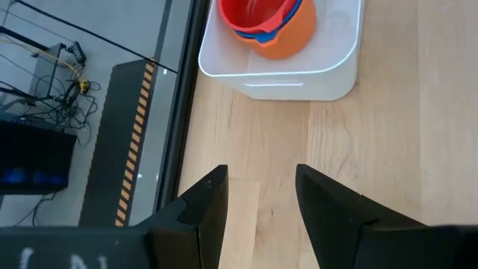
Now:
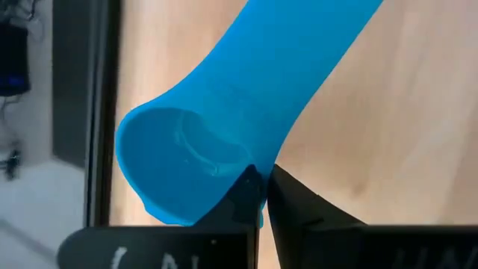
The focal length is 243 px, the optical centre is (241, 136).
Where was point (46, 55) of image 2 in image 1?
[87, 157]
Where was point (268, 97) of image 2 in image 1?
out of view
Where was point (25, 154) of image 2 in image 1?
hidden
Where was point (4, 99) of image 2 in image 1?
[42, 197]
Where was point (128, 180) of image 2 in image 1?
out of view
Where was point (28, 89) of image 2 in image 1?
[66, 187]
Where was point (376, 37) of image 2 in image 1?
[400, 201]
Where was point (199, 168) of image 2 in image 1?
out of view
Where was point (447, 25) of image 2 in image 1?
[460, 197]
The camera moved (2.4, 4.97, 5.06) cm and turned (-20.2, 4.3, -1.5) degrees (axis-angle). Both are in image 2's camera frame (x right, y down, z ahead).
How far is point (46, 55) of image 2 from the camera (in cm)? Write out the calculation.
Match in image 1: (87, 157)
Lens distortion: small
With the camera's turn undone = (87, 157) rotated by (20.2, -4.3, 1.5) degrees = (54, 64)
Parallax in y = 64 - 55 = 9 px, too small to triangulate
Estimated depth ≈ 165.6 cm
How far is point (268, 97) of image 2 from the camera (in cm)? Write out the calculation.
Match in image 1: out of view, so can't triangulate
Estimated depth ≈ 9.3 cm
